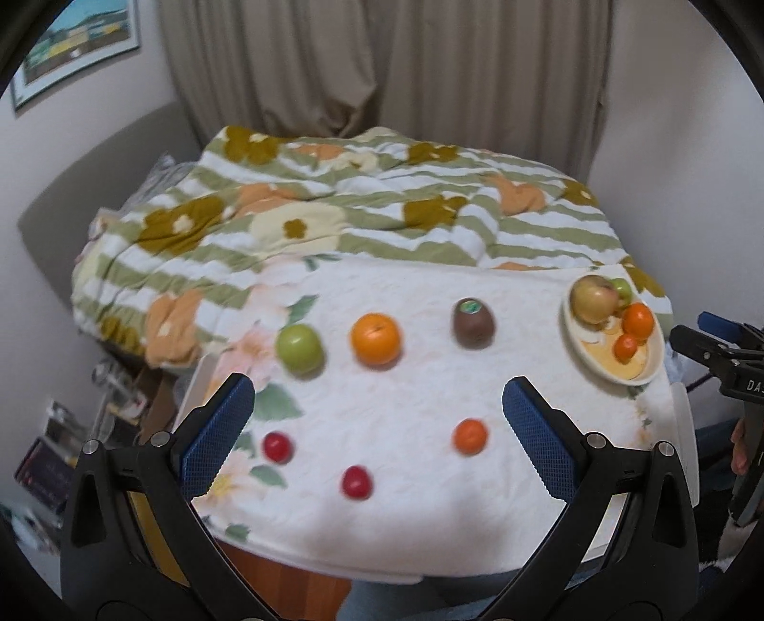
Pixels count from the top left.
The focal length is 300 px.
What would you say the width of the big orange located at column 375, row 335 is?
roughly 5.5 cm

what is distance between the green apple located at column 298, row 343 and the big orange located at column 375, row 335
Approximately 8.3 cm.

What distance is the big orange located at column 375, row 335 from the camera at?
31.1 cm or so.

